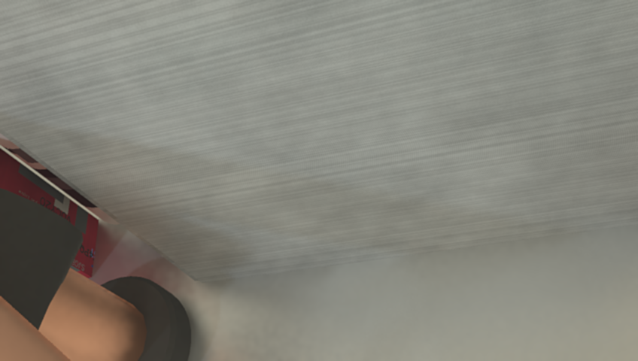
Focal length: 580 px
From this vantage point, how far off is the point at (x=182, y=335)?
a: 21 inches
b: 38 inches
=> a: 21 inches
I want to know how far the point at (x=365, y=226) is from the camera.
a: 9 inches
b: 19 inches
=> b: 19 inches
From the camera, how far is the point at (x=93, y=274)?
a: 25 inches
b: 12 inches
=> a: 25 inches
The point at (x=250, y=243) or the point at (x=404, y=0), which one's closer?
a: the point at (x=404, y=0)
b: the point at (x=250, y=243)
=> a: the point at (x=404, y=0)
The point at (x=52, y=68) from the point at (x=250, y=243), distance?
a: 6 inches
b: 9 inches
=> b: 9 inches
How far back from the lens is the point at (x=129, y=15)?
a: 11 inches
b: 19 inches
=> a: 11 inches
